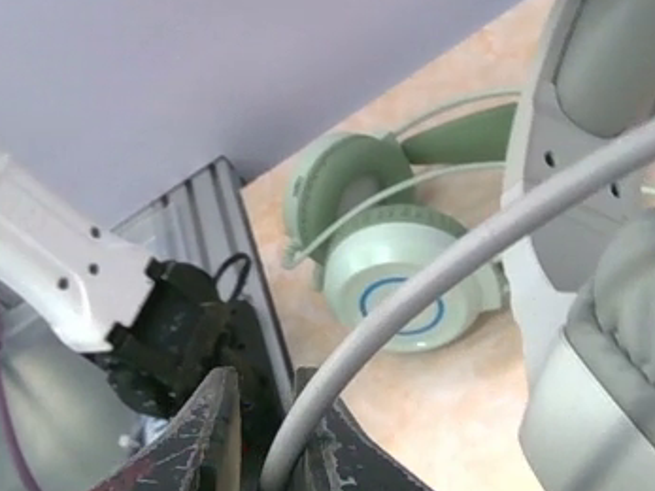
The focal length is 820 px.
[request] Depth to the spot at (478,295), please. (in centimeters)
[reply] Approx. 50.5 centimeters.
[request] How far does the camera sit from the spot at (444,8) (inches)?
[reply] Approx. 30.6 inches.
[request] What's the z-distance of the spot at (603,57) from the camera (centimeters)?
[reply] Approx. 20.7 centimeters.
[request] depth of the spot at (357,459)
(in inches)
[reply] Approx. 3.9 inches.
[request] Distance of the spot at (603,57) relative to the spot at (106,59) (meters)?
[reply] Approx. 0.600 meters.
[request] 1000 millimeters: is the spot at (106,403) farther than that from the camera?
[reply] No.
